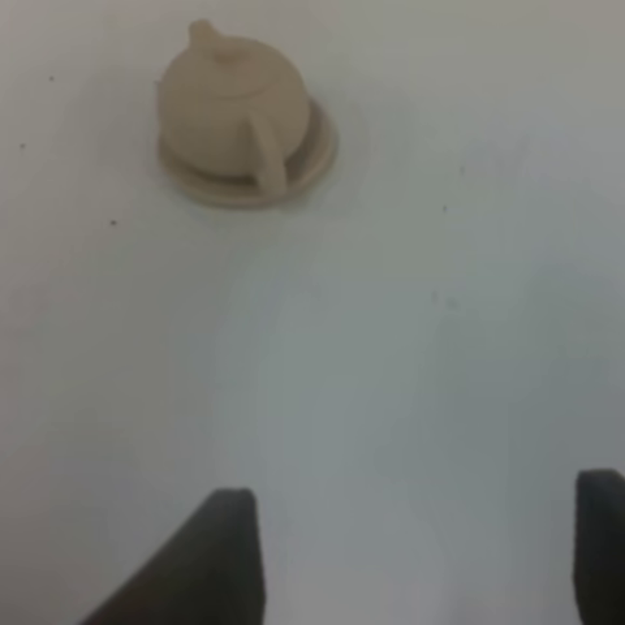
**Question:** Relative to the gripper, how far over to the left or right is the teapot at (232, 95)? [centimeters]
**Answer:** left 8.6 centimeters

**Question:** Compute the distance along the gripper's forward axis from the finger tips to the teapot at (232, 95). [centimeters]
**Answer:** approx. 35.4 centimeters

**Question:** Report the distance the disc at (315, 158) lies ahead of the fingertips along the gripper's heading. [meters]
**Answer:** approx. 0.403 meters

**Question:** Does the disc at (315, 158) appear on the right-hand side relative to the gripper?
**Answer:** no

